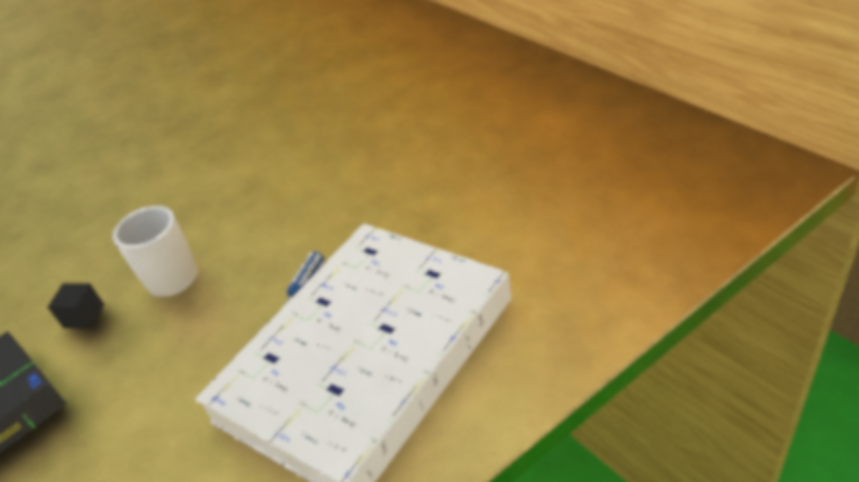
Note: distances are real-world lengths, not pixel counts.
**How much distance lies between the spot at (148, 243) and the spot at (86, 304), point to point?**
9.6 cm

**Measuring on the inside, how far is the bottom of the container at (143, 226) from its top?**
6.4 cm

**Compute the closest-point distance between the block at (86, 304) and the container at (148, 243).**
4.1 cm

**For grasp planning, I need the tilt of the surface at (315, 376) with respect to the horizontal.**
0 deg

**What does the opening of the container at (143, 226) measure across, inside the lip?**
5.2 cm

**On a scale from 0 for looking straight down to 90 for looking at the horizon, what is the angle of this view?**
48 deg

